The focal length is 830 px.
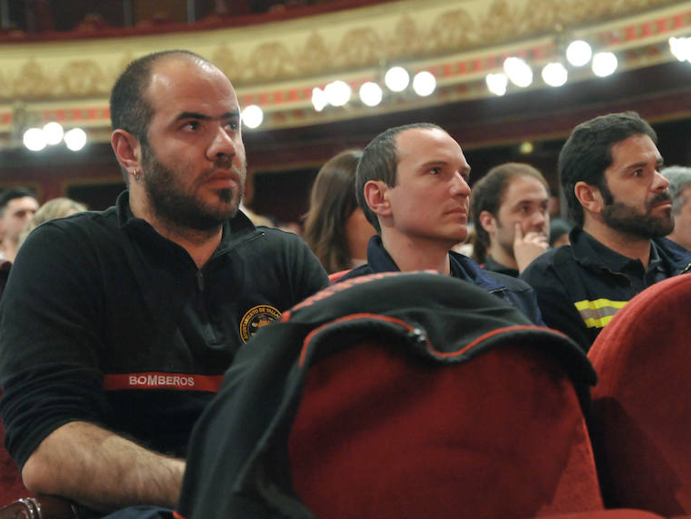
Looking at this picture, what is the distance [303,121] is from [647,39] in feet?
10.9

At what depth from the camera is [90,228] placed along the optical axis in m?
1.21

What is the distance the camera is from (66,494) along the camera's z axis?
3.25 ft

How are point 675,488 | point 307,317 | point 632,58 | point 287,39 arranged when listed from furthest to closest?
point 287,39, point 632,58, point 675,488, point 307,317

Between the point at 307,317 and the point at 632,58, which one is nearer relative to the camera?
the point at 307,317

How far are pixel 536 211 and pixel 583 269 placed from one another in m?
0.87

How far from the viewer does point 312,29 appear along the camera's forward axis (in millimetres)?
7900

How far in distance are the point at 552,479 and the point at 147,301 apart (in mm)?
644

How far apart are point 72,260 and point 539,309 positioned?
0.98 meters

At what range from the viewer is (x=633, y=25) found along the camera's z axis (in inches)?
244

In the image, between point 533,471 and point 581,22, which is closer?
point 533,471

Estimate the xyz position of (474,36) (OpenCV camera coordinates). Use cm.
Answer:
(110, -191, 708)

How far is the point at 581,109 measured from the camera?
7.16 metres

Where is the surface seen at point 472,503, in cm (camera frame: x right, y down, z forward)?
(11, 21, 70)

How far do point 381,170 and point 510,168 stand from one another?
121 cm

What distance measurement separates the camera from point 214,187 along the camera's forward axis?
4.02 ft

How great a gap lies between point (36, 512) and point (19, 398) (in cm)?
15

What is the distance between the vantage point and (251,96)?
816cm

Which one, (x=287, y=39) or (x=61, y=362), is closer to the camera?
(x=61, y=362)

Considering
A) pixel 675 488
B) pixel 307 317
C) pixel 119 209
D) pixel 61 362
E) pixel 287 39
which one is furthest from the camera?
pixel 287 39

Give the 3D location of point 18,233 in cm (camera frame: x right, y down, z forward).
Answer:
(-146, -12, 372)

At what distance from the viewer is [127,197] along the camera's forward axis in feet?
4.28

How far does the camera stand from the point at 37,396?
1.02 m
